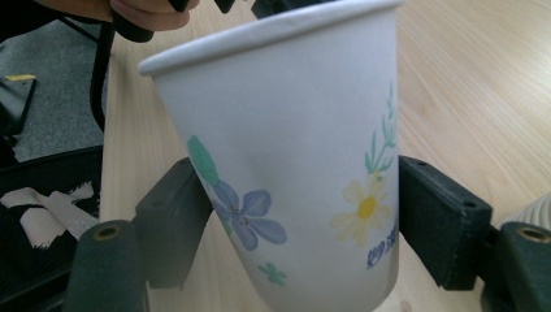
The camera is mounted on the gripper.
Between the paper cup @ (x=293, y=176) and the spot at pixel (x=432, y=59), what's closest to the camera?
the paper cup @ (x=293, y=176)
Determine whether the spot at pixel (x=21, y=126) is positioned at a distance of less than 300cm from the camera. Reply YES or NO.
YES
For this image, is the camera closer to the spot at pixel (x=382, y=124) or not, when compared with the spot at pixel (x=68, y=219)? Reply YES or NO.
YES
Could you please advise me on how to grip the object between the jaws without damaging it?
Hold it gently, as squeezing too hard could crush its thin sides.
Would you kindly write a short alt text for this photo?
Floral paper cup held by a gripper
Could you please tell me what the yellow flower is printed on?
On the white cup
